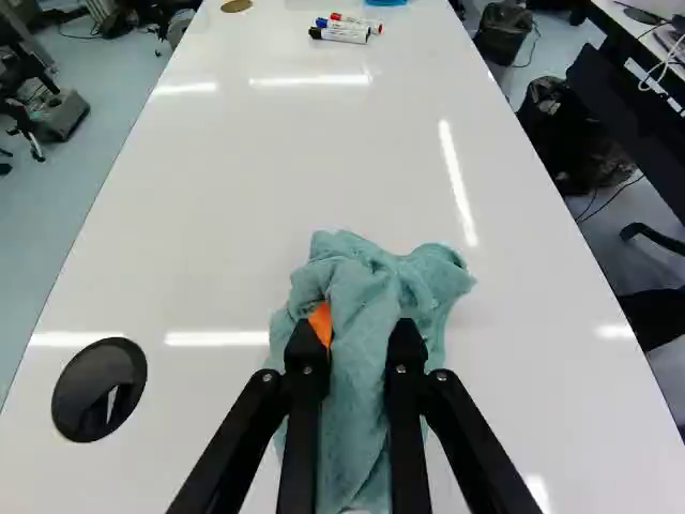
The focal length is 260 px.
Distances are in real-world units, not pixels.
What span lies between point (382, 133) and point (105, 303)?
0.40 metres

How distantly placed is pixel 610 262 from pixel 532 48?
1983 millimetres

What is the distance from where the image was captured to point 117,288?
270 mm

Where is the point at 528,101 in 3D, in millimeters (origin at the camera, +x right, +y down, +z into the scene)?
(751, -707, 1075)

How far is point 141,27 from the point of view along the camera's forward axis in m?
2.35

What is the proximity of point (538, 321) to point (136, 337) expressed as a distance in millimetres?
394

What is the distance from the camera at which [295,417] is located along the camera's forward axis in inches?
4.13

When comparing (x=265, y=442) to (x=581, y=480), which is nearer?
(x=265, y=442)

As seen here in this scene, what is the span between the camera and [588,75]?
680mm

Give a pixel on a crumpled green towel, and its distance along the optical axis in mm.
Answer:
(359, 283), 175 mm

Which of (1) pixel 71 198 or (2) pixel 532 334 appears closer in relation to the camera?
(2) pixel 532 334

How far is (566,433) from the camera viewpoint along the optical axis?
0.20m

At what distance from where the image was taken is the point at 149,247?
0.29 m

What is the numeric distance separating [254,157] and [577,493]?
482 mm

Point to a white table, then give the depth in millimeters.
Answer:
[237, 257], 287 millimeters

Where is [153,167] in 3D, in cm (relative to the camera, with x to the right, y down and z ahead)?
(-27.6, -13.8, 35.2)

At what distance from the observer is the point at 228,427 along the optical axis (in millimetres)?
100

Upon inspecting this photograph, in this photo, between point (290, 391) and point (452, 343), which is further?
point (452, 343)

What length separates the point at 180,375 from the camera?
0.757 feet
